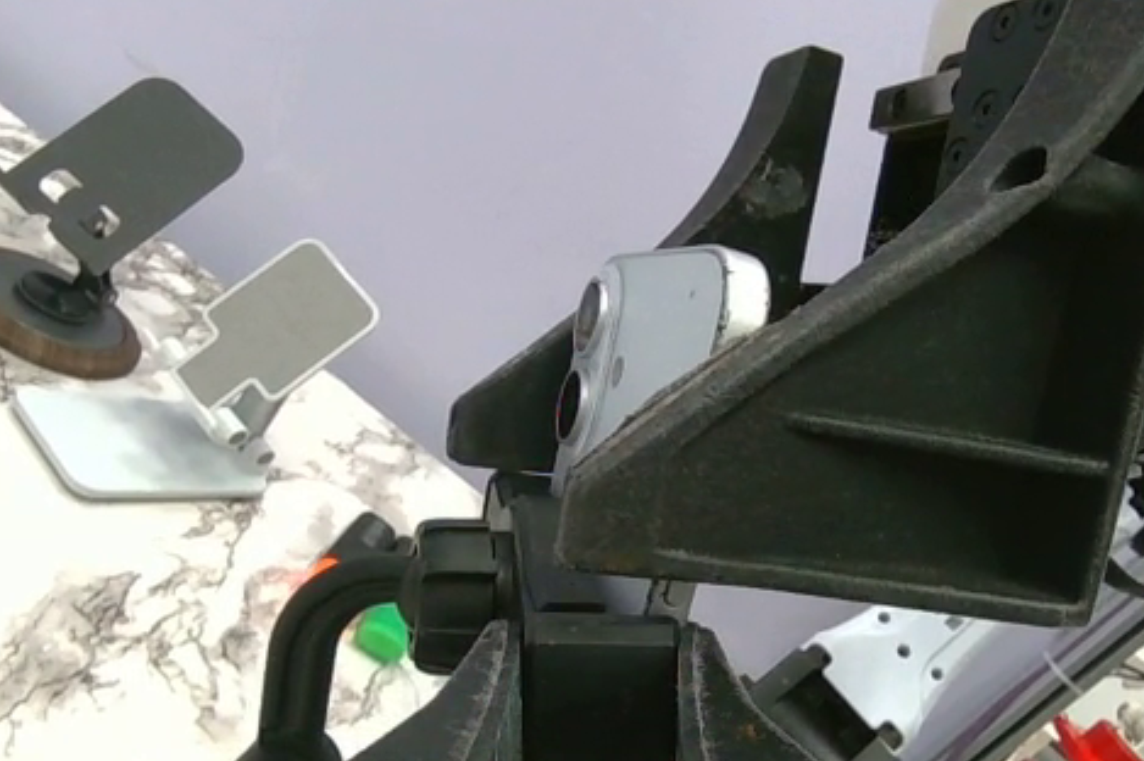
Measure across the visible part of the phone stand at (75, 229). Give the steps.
Actual size ≈ 15.2 cm
Opposite edges: (11, 352), (155, 78)
Size in pixels = √((155 − 11)² + (352 − 78)²) = 310 px
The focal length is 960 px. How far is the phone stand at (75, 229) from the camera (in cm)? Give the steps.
Distance = focal length × actual size / size in pixels = 960 × 15.2 / 310 = 47.1 cm
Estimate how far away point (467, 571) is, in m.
0.165
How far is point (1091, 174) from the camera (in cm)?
13.0
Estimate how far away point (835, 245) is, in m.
0.652
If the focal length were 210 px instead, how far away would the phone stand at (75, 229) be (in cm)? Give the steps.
Distance = focal length × actual size / size in pixels = 210 × 15.2 / 310 = 10.3 cm
